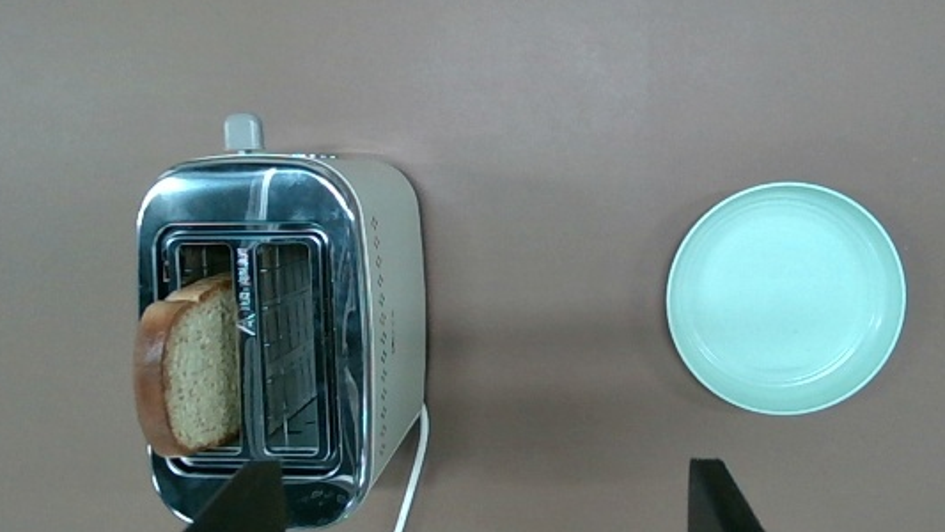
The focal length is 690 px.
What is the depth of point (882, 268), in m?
0.579
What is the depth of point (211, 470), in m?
0.450
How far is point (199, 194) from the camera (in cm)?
43.6
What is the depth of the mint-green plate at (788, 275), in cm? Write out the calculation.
Actual span ~ 19.9 cm
Edge pixels: (667, 298), (905, 298)
Span in pixels = 905 - 667 = 238 px
Distance = focal length * actual span / span in pixels = 690 * 19.9 / 238 = 57.7 cm
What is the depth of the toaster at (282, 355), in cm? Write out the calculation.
Actual span ~ 22.8 cm
Edge pixels: (278, 154), (286, 501)
Span in pixels = sqrt((286 - 278)**2 + (501 - 154)**2) = 347 px
Distance = focal length * actual span / span in pixels = 690 * 22.8 / 347 = 45.3 cm
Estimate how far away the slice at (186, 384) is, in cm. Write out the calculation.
Actual span ~ 10.2 cm
Edge pixels: (184, 287), (189, 454)
Span in pixels = sqrt((189 - 184)**2 + (454 - 287)**2) = 167 px
Distance = focal length * actual span / span in pixels = 690 * 10.2 / 167 = 42.1 cm
